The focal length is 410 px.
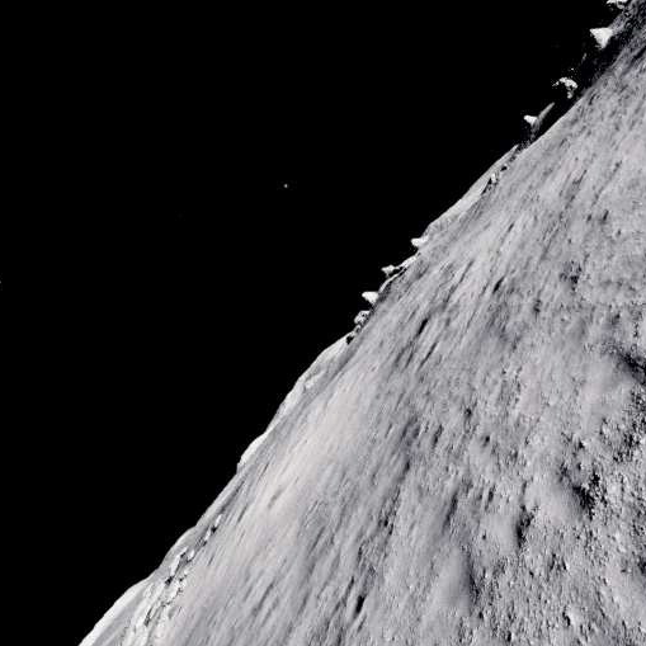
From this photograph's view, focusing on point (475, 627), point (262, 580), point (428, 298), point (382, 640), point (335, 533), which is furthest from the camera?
point (428, 298)

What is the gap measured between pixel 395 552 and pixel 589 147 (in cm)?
1646

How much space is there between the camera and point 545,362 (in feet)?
27.2

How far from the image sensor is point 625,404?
5.85 m

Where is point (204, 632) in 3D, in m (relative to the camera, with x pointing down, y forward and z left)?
(10.55, 14.67, 3.97)

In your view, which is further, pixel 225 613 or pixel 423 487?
pixel 225 613

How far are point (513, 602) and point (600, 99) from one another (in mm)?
26486

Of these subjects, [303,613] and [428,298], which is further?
[428,298]

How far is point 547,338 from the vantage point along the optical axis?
346 inches

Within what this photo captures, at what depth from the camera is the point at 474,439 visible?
28.6 ft

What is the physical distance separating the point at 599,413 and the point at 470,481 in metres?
2.78

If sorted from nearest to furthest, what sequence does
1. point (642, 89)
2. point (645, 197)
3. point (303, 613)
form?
point (645, 197)
point (303, 613)
point (642, 89)

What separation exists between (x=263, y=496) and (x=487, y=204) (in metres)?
27.6

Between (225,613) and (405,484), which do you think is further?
(225,613)

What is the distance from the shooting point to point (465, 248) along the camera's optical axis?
25.7 metres

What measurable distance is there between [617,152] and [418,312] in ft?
36.3

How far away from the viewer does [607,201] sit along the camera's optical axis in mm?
10710

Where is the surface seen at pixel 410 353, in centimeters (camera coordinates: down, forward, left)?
(124, 1700, -374)

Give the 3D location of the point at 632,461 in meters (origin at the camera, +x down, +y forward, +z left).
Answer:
(1.77, 5.18, -4.01)

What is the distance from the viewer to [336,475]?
567 inches

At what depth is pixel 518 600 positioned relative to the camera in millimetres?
5366

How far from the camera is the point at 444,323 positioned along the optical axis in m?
16.0

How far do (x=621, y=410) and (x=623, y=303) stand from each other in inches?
99.0
